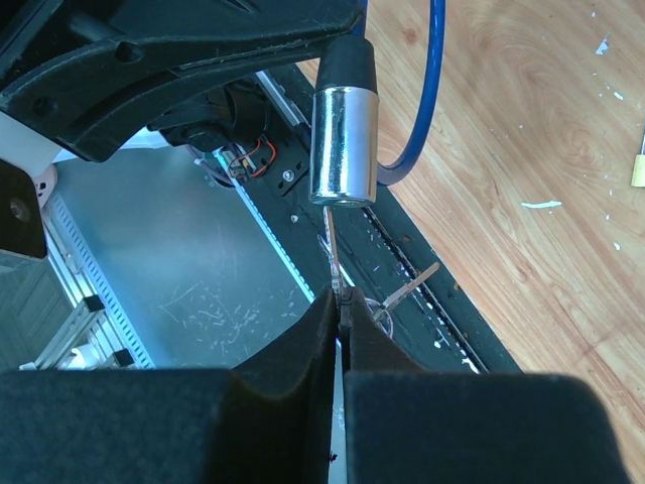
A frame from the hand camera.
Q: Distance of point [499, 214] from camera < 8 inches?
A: nope
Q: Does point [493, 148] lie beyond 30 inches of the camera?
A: nope
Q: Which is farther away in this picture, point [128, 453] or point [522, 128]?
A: point [522, 128]
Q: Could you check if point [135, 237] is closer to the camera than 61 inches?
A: yep
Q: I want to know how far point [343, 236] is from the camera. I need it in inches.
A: 19.7
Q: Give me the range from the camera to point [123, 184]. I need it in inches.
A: 27.8
